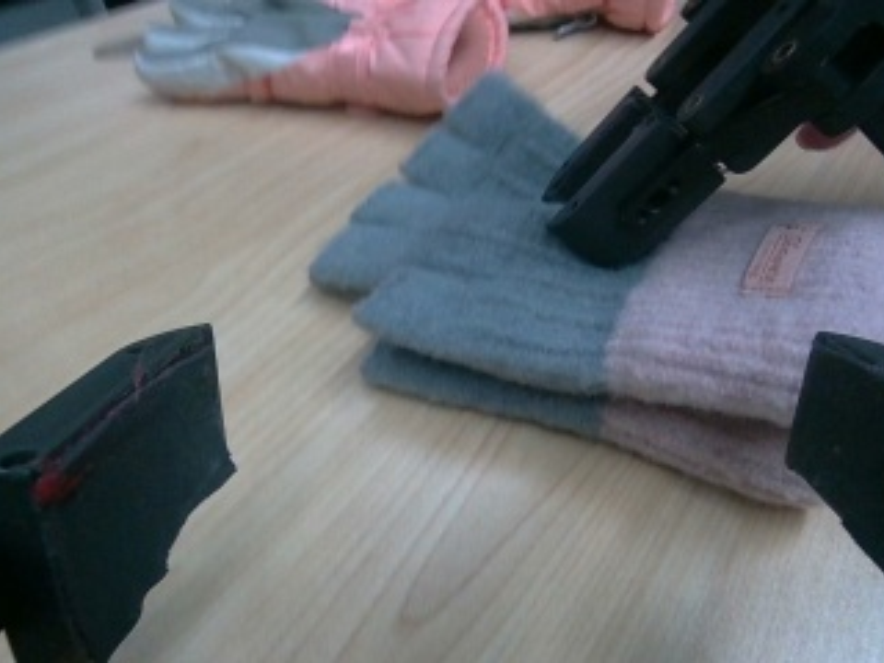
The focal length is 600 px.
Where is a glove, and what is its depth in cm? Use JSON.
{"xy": [379, 53], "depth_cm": 26.5}
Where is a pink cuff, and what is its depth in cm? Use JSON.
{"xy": [418, 48], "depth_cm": 25.7}
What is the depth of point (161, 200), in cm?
24.9
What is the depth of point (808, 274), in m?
0.14
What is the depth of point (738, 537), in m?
0.13
